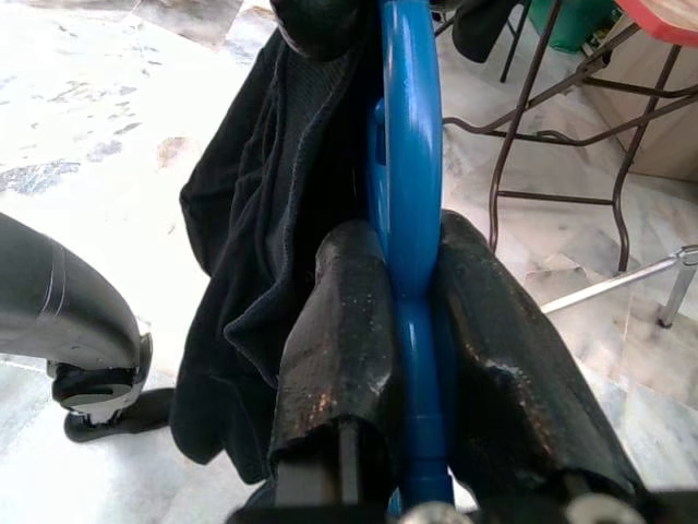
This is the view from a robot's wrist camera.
Q: Range to pixel (170, 278)? Use cm.
A: 95.5
Q: Work out how far pixel (341, 70) is from pixel (111, 210). Use cm.
A: 108.1
Q: What is the depth value of pixel (164, 301)? Use cm.
A: 92.1
Q: Could you check if pixel (341, 70) is closer to the camera than 7 cm?
A: nope
Q: From this vantage point, how far off is pixel (111, 210)? Use cm.
A: 102.2
Q: What's the distance between pixel (164, 301) and pixel (416, 314)? Use cm.
A: 94.4
